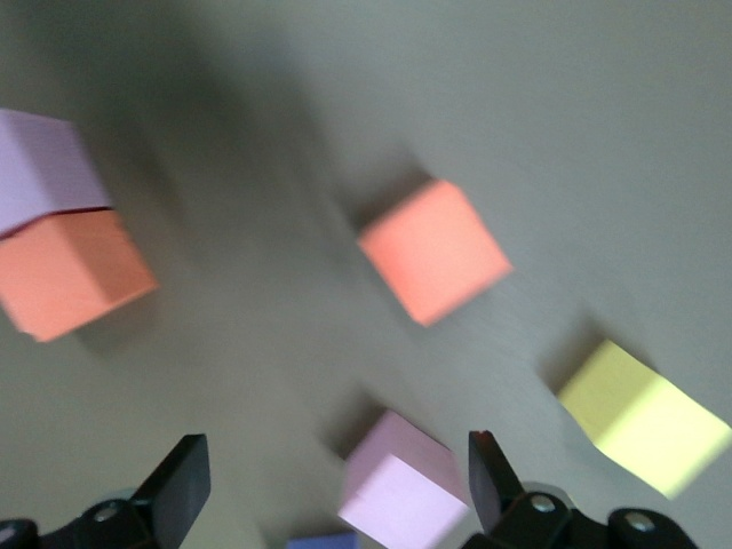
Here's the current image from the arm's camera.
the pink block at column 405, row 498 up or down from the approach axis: down
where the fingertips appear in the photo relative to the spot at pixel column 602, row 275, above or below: below
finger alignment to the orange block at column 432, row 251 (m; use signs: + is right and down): +0.048, -0.064
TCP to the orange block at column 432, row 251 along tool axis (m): 0.094
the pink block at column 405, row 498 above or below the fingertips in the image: below
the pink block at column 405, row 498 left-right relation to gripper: right
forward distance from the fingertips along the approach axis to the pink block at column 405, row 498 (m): 0.114
